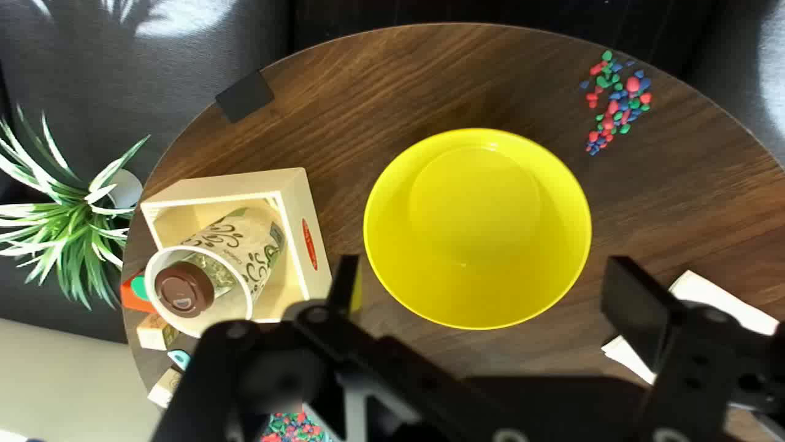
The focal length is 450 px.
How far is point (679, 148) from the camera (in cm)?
36.4
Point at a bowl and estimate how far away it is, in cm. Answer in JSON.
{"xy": [478, 220], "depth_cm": 41.1}
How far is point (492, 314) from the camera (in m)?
0.392
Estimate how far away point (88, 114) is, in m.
1.132
